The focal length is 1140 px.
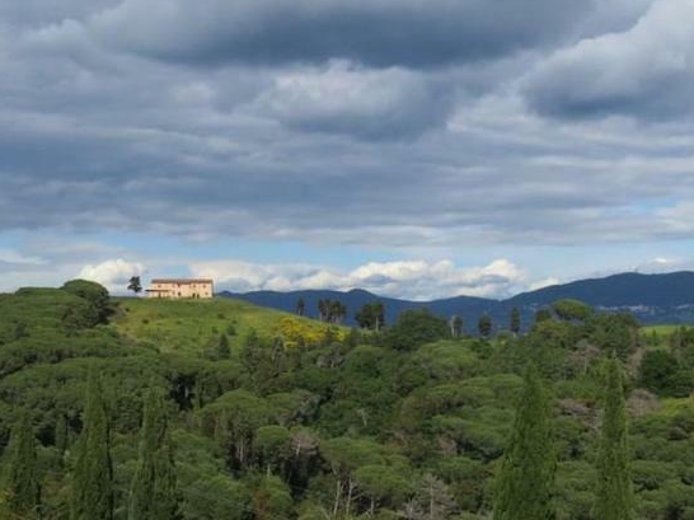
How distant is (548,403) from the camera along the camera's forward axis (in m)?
30.6

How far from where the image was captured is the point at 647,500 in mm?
61399

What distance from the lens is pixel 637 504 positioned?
5986 cm

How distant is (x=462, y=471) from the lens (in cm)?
7504

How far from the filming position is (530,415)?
2994cm

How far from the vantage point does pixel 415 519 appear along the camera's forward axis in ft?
213

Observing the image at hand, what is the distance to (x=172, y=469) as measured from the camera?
39.6m

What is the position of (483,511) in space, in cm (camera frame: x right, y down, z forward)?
(827, 1527, 6745)

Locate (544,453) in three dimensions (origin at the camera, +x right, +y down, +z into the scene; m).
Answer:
(5.16, 5.05, 29.07)

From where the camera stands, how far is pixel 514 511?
28.7 metres

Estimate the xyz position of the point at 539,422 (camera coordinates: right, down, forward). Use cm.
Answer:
(512, 434, 2968)

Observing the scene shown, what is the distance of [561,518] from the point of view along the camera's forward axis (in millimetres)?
55345
